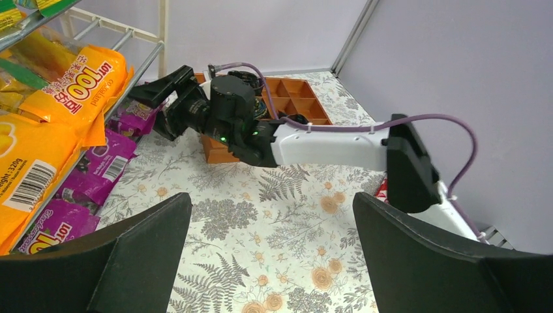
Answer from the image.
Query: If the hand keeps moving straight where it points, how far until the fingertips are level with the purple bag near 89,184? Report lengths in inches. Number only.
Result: 6.2
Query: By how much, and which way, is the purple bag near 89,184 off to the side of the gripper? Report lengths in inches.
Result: 11.1 to the left
